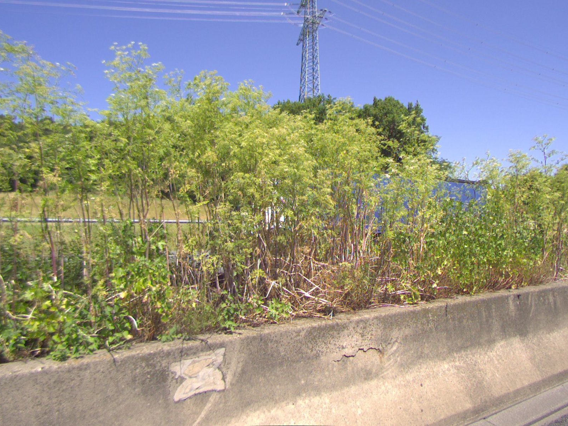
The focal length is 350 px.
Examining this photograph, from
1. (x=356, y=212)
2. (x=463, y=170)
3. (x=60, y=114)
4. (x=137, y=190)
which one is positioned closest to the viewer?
(x=60, y=114)

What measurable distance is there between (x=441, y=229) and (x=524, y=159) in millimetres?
1781

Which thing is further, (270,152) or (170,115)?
(170,115)

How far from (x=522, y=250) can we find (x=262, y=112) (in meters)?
3.32

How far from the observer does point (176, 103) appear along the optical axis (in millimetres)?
2653

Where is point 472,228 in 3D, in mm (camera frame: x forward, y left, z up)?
(3663, -2007, -155)

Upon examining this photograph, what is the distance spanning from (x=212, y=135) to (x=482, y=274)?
118 inches

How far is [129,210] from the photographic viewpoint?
2.18m

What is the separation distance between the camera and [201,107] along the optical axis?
9.12ft

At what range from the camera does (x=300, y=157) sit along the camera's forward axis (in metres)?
2.98

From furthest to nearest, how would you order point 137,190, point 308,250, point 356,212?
point 356,212 → point 308,250 → point 137,190

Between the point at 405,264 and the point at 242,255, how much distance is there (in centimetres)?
158

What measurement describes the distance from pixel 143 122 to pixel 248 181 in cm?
72

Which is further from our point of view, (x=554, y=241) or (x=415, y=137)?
(x=554, y=241)

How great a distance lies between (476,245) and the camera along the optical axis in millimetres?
3421

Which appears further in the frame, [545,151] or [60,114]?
[545,151]

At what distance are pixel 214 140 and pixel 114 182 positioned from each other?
2.31 ft

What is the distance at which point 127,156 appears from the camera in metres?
2.26

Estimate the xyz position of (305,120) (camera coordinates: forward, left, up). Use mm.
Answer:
(3375, -203, 853)

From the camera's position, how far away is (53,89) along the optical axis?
2091 mm

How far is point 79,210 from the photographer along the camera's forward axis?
2195 millimetres

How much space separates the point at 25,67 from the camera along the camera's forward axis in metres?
1.78

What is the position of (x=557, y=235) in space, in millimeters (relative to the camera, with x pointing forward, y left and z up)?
(4075, -3269, -263)
